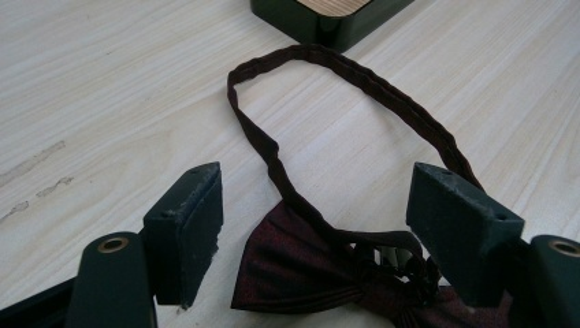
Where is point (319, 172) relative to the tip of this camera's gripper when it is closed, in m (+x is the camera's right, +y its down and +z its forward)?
(0.007, -0.003, 0.052)

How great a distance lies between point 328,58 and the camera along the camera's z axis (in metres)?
0.204

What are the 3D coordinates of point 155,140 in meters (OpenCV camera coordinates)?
(-0.080, -0.014, 0.175)

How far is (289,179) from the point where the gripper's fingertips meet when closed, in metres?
0.050

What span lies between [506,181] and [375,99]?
0.289ft

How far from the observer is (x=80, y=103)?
0.618 feet

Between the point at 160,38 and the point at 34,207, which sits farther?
the point at 160,38

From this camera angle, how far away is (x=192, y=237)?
75mm

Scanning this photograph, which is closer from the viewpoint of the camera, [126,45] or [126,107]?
[126,107]

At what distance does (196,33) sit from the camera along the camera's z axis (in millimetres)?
224

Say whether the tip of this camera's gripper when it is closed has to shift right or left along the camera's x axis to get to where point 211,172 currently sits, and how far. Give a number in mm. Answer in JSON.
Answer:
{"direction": "left", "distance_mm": 34}

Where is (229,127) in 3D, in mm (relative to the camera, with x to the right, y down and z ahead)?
(-37, -22, 180)

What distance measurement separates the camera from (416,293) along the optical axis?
11.4cm

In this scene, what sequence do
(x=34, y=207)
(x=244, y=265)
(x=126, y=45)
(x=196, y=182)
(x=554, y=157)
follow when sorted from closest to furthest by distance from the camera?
(x=196, y=182)
(x=244, y=265)
(x=34, y=207)
(x=554, y=157)
(x=126, y=45)

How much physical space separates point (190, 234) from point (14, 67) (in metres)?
0.226

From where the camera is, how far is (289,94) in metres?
0.194

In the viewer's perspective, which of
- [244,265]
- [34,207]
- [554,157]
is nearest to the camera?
[244,265]

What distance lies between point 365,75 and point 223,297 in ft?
0.510

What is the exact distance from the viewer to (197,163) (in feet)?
0.547

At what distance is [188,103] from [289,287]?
0.129 meters

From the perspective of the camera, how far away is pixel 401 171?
16.7 cm

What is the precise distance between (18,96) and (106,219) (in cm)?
11.6

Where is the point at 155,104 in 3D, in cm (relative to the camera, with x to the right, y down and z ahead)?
(-8.6, -3.8, 18.8)

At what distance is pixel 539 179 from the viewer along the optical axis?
0.165 metres

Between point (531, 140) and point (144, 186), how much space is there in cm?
22.8

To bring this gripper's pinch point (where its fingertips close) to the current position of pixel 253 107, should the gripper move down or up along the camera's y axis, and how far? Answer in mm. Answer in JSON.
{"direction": "up", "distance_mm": 43}

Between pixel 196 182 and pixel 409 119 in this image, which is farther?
pixel 409 119
